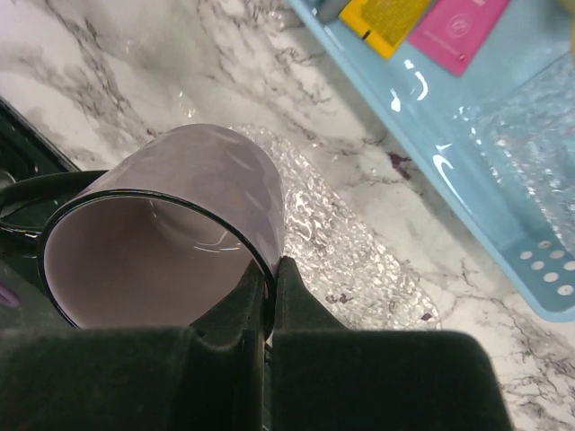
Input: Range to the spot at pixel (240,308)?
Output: The depth is 8.9 centimetres.
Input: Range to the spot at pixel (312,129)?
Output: The depth is 27.9 centimetres.
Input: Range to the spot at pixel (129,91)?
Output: The depth is 28.3 centimetres.
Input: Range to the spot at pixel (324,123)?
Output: The depth is 27.6 centimetres.
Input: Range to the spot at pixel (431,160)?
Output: The depth is 27.6 centimetres.
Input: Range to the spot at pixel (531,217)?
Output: The depth is 28.3 centimetres.
